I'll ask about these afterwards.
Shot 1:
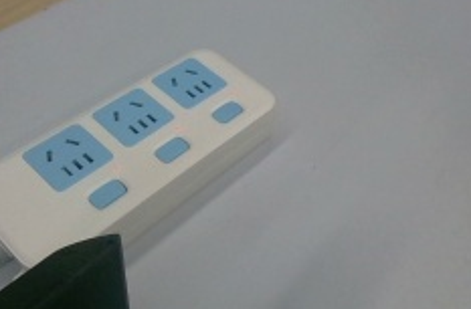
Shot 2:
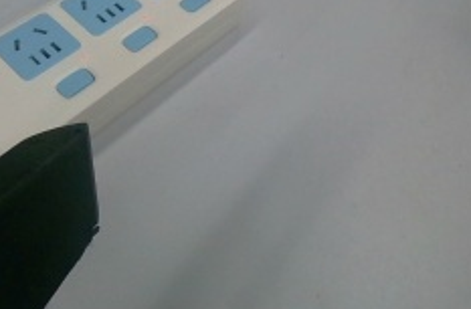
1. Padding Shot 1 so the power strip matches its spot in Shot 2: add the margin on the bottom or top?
bottom
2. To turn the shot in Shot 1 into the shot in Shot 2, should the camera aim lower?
yes
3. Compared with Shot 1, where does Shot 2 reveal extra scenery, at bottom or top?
bottom
